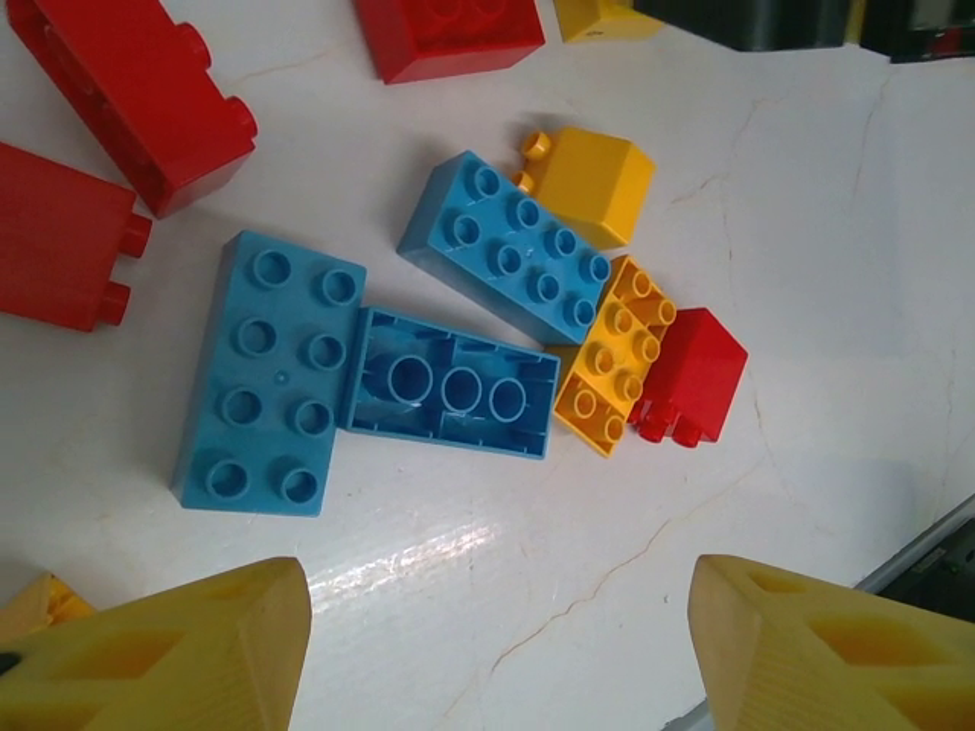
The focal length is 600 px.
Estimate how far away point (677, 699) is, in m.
0.253
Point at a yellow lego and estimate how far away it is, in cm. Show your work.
Pixel: (590, 178)
Opposite edges: (525, 164), (641, 204)
Size in pixels = sqrt((641 - 525)**2 + (204 - 164)**2) = 123 px
True size ~ 4.1 cm
Depth = focal length * true size / size in pixels = 600 * 4.1 / 123 = 20.0 cm
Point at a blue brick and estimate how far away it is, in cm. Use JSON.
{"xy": [479, 235], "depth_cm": 16.6}
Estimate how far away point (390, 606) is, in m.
0.177
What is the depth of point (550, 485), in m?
0.212
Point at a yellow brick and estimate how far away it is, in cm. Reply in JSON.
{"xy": [604, 372], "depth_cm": 19.5}
